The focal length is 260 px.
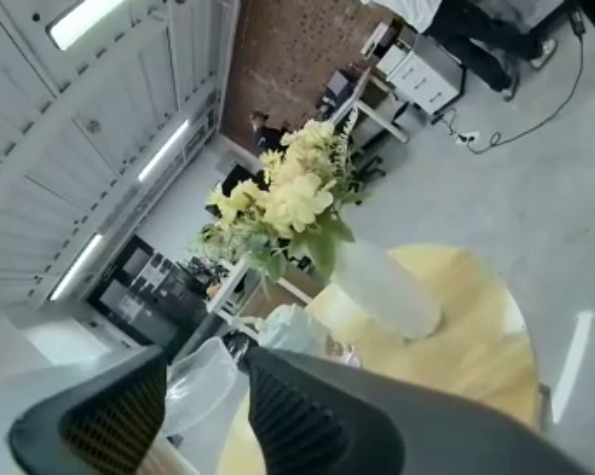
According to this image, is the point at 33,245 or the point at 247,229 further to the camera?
the point at 33,245

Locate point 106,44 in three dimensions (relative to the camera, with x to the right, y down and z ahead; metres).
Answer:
(-1.576, -1.785, 1.565)

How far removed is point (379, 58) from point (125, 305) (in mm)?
5118

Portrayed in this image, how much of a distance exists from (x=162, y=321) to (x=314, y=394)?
16.001ft

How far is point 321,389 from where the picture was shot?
3.50 inches

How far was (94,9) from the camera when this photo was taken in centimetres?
95.0

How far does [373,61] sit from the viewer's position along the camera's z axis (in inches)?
102.86

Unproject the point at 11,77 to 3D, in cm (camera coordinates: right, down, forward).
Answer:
(-184.9, -113.7, 88.3)

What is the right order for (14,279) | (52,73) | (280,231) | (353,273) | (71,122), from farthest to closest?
1. (14,279)
2. (71,122)
3. (52,73)
4. (353,273)
5. (280,231)

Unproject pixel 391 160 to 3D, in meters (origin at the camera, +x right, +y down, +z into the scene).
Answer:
(1.042, -0.813, 2.884)

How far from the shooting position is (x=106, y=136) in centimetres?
242.5

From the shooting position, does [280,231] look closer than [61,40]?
Yes

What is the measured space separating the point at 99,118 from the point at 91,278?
9.785 feet

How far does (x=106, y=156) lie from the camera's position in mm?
2683

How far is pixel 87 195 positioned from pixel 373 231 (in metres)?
3.518

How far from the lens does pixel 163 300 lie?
163.19 inches

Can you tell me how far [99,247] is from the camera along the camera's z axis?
3515 millimetres

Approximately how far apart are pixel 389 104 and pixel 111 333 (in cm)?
554.8

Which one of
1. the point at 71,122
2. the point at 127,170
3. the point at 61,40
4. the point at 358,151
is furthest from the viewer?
the point at 358,151

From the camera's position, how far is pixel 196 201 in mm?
4402

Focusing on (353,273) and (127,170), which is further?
(127,170)

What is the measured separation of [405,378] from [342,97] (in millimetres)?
3308

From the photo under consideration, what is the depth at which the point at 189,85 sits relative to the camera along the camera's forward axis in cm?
358.9
